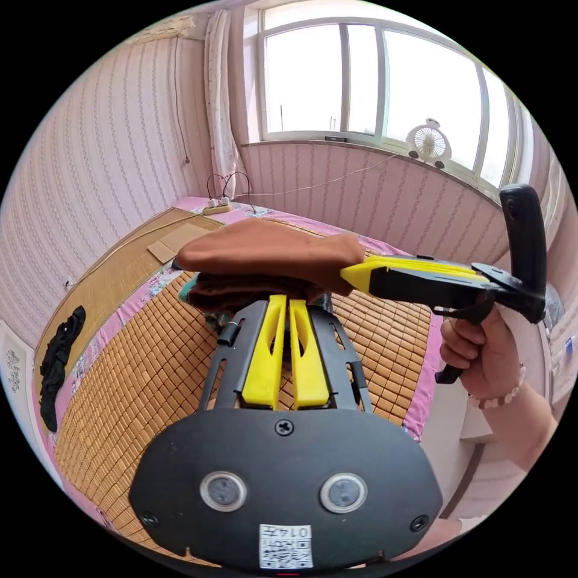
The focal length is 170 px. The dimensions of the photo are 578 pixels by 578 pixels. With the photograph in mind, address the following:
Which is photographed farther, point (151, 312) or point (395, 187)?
point (395, 187)

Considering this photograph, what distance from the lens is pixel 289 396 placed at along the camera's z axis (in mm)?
271

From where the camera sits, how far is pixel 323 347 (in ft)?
0.268

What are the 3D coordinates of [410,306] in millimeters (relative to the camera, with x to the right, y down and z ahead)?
(322, 30, 385)

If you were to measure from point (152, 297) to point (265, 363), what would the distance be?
1.837ft

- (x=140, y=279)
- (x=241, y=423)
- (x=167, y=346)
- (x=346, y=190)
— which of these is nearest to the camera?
(x=241, y=423)

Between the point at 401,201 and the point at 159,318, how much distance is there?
4.029 ft

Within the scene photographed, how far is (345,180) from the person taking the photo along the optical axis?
0.880 m

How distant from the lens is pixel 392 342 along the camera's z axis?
1.079 feet

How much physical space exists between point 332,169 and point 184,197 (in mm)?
1151

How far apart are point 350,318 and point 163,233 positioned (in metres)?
0.953

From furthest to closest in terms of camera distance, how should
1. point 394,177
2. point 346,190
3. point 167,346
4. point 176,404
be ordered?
point 346,190, point 394,177, point 167,346, point 176,404

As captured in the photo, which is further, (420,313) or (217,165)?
(217,165)

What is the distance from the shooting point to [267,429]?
45 mm

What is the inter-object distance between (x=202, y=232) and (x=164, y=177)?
0.838 metres

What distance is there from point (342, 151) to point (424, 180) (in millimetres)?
483

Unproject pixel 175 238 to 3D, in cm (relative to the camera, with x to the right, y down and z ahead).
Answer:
(-53.8, -26.2, 65.8)

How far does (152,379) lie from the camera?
0.281 metres

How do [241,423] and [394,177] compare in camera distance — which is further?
[394,177]

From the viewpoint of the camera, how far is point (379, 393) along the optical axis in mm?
264

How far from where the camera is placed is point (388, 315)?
374 millimetres

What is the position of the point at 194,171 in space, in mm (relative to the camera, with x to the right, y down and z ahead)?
(-795, -1018, 1046)

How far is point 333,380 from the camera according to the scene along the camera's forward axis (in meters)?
0.066
